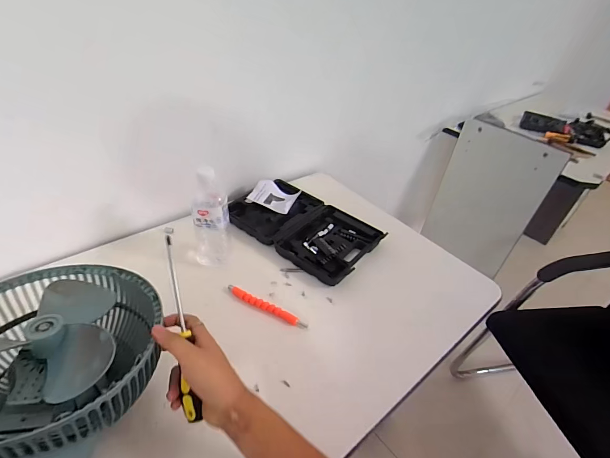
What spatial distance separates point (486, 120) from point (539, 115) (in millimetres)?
372

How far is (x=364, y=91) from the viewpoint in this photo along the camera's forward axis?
1253 mm

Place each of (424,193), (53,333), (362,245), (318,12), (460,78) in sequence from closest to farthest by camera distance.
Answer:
(53,333)
(362,245)
(318,12)
(460,78)
(424,193)

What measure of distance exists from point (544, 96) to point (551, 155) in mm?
552

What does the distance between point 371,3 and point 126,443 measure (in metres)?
1.355

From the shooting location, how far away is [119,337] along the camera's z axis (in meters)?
0.473

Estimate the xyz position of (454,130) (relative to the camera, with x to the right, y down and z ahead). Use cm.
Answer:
(57.9, -37.9, 131.4)

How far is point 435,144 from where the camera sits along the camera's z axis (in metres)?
1.392

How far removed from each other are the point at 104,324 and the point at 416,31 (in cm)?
133.8

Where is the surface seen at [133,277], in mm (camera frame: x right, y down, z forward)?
(-251, 72, 496)

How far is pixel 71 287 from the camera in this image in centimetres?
46.2

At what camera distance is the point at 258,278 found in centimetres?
68.0

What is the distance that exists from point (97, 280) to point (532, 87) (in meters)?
1.799

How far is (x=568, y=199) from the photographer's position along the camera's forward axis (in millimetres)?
1509

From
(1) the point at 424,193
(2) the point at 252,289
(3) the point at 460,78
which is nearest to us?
(2) the point at 252,289

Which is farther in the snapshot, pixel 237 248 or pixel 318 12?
pixel 318 12

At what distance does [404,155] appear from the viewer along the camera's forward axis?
1.373 metres

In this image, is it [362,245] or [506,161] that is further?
[506,161]

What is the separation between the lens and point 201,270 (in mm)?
678

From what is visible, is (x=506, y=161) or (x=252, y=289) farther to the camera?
(x=506, y=161)

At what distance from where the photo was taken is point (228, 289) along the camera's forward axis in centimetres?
64.4

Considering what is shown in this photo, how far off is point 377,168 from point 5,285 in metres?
1.211

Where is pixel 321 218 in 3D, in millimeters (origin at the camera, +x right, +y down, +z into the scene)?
(38, -24, 814)
